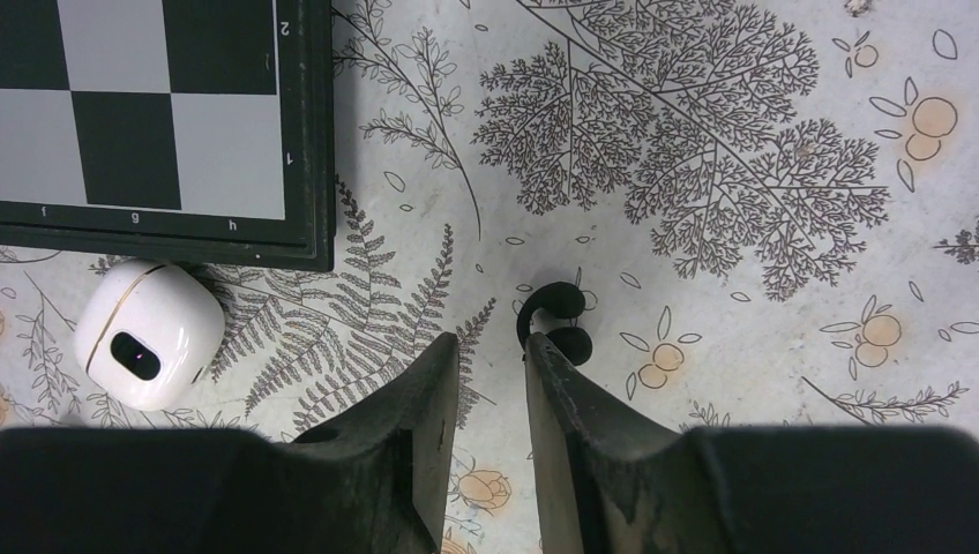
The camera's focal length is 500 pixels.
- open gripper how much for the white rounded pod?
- Around 43mm.
